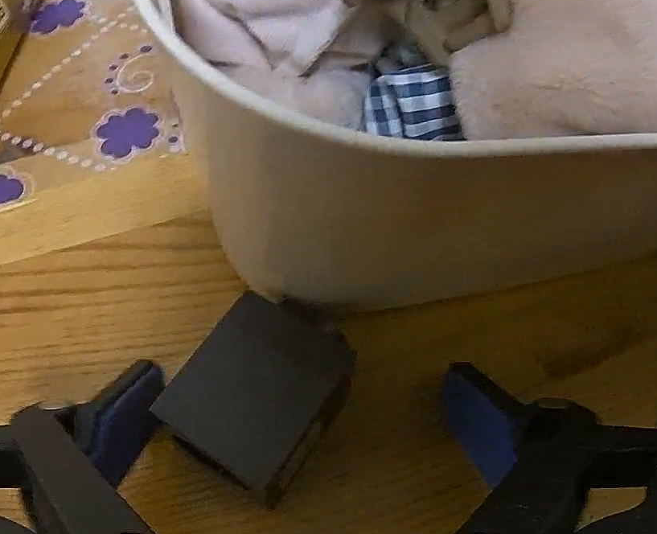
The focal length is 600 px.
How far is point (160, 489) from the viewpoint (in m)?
0.152

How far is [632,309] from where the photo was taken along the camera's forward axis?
184 millimetres

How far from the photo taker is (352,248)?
113 mm

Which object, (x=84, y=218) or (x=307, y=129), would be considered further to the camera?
(x=84, y=218)

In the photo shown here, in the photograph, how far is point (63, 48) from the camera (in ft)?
0.815

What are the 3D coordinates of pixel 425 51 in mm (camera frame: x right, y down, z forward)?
(22, -48, 128)

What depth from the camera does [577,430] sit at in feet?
0.296

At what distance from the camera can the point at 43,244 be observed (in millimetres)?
192

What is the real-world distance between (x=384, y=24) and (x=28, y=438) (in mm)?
118

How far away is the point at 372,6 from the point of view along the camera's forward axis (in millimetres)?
130

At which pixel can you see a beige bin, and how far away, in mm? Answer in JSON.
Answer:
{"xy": [469, 204], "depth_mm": 93}

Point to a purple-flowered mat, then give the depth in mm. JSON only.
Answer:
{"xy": [115, 108], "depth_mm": 228}

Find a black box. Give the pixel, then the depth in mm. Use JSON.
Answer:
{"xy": [256, 413], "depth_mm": 133}

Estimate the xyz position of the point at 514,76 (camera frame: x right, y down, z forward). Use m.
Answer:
(0.036, -0.036, 0.108)

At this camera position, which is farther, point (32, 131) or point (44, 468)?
point (32, 131)

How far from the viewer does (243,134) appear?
0.244ft

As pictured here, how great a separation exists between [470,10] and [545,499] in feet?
0.310

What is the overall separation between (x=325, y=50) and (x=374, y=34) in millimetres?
14

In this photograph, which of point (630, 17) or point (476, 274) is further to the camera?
point (476, 274)
